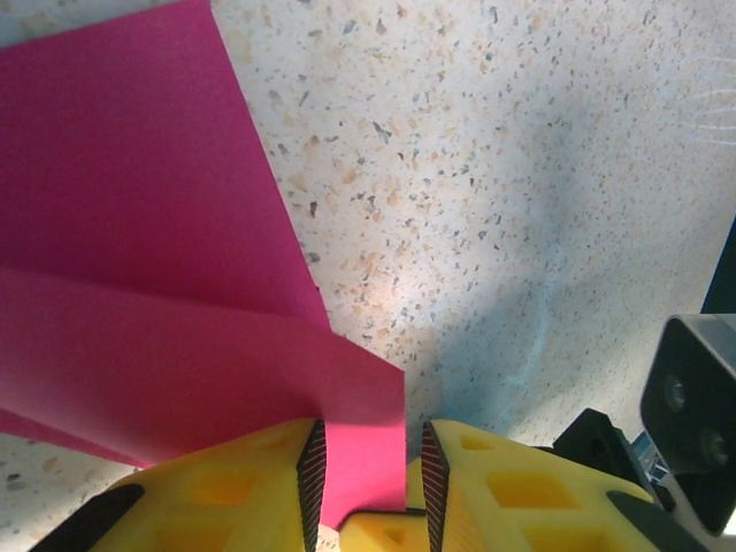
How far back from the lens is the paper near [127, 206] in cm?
roughly 7.4 cm
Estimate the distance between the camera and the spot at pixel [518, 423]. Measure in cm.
roughly 22.7 cm
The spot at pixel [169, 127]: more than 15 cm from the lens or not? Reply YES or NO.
NO
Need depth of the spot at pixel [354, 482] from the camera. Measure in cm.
roughly 12.9 cm
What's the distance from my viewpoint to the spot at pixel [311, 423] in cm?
roughly 8.5 cm
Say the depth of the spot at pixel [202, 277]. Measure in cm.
roughly 8.7 cm
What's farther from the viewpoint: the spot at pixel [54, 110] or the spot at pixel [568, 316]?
the spot at pixel [568, 316]
